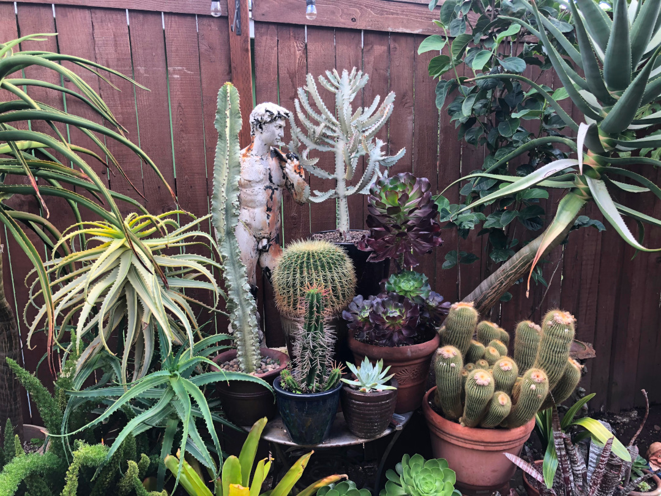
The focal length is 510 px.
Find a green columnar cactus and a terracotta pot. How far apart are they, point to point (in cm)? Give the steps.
Green columnar cactus: pixel (227, 228), depth ≈ 132.6 cm
Terracotta pot: pixel (401, 367), depth ≈ 138.6 cm
Gap in the image plane ≈ 59.1 cm
Depth gap = 138.6 - 132.6 = 6.0 cm
Straight-line distance = sqrt(gap in the image plane^2 + depth gap^2) = sqrt(59.1^2 + 6.0^2) = 59.4 cm
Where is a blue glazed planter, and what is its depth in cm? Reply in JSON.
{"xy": [307, 413], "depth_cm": 121.3}
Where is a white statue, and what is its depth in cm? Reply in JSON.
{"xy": [265, 189], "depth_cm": 158.0}
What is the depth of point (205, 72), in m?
1.793
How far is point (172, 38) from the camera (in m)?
1.744
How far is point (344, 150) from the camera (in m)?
1.639
